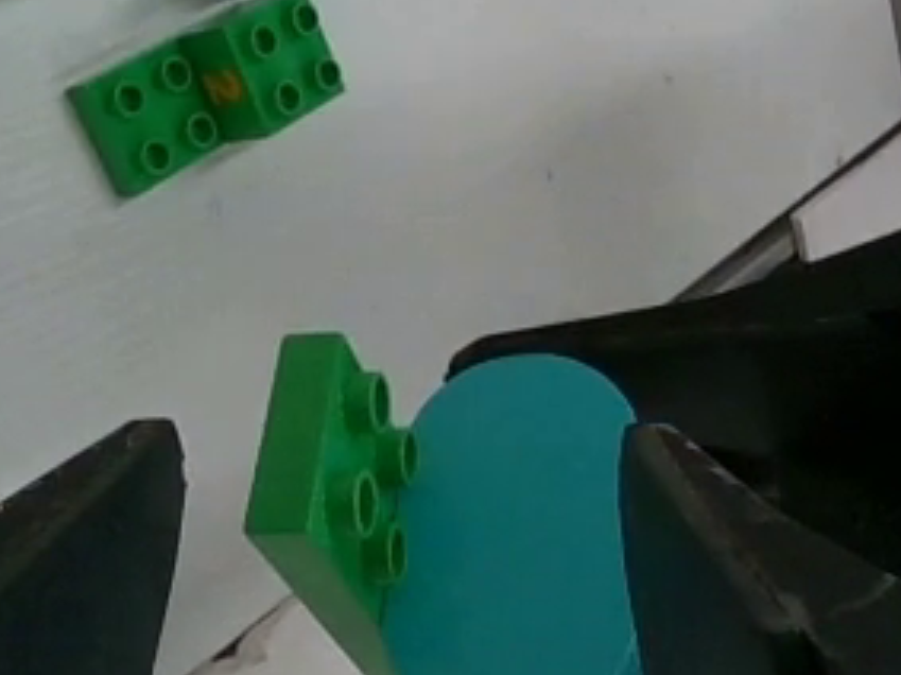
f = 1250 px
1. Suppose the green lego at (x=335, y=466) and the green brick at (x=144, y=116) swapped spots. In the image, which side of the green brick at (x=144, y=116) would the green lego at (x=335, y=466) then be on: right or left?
left
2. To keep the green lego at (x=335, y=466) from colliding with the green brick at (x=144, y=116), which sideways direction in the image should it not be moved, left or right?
left
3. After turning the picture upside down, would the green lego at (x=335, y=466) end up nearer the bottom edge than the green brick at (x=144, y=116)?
no
